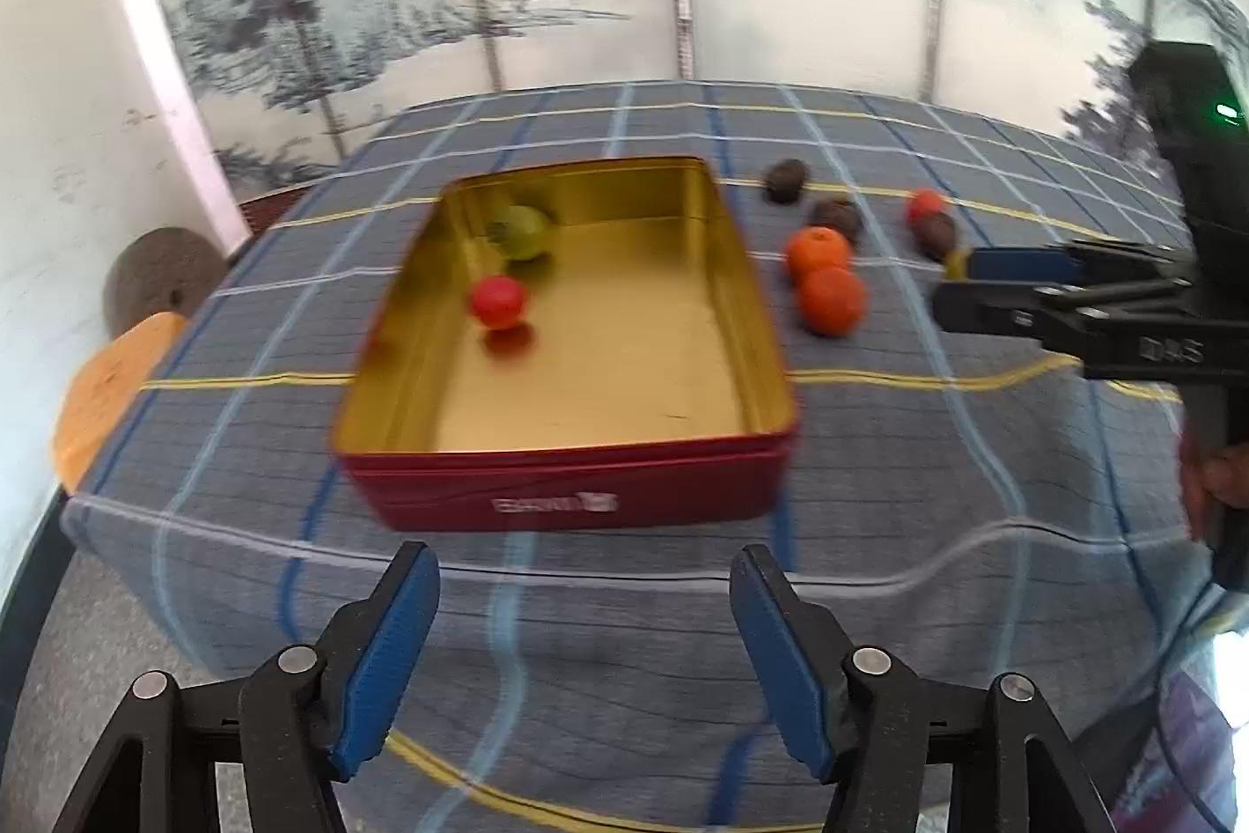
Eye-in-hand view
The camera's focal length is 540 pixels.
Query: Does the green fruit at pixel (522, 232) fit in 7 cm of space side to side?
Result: Yes
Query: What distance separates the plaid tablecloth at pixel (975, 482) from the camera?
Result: About 19.5 cm
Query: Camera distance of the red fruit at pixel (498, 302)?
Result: About 28.3 cm
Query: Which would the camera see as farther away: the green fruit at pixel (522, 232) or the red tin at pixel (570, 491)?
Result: The green fruit
